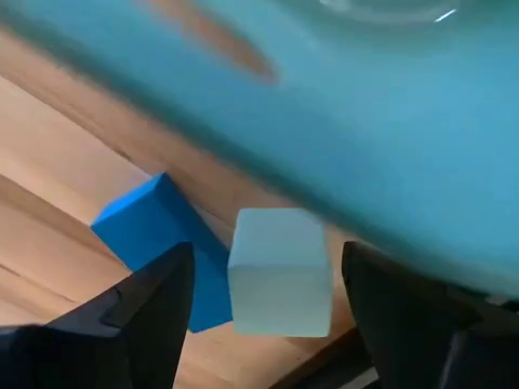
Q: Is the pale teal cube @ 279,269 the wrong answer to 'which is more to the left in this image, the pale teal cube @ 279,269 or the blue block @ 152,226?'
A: Yes
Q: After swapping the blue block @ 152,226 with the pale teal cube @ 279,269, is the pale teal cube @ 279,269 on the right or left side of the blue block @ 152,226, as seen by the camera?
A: Left
